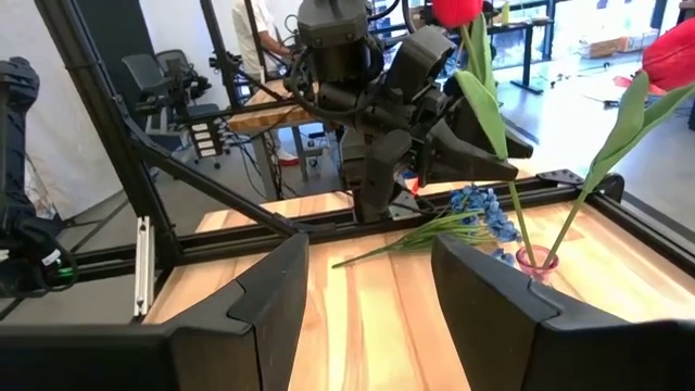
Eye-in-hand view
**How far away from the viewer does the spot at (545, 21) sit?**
About 390 cm.

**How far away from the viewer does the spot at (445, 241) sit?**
About 10 cm.

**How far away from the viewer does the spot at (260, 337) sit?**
About 6 cm.

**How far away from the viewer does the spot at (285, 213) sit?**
About 72 cm.

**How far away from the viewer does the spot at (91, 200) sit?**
About 303 cm.

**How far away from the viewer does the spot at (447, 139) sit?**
About 29 cm.

